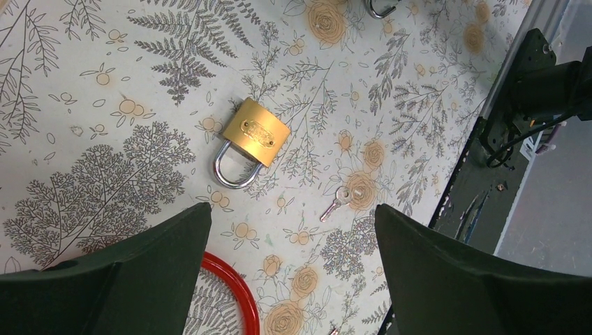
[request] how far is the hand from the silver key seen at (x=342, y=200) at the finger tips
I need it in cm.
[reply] 16.2 centimeters
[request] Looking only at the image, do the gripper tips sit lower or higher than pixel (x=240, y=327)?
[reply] higher
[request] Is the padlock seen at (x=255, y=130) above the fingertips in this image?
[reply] yes
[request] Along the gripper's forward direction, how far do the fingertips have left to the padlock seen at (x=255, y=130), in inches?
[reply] 4.0 inches
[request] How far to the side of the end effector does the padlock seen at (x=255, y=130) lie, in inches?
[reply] 1.3 inches left
